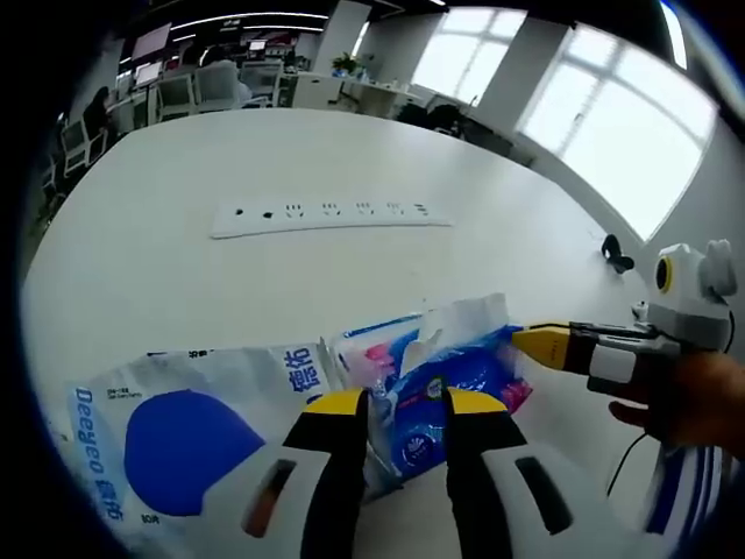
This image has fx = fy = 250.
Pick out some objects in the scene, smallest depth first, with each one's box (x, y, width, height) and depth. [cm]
white blue plastic package: [331, 293, 200, 205], 14.8 cm
white power strip: [211, 200, 241, 39], 20.7 cm
office chair: [427, 104, 37, 33], 193.0 cm
white cabinet: [292, 75, 50, 34], 195.1 cm
office chair: [396, 102, 32, 26], 202.2 cm

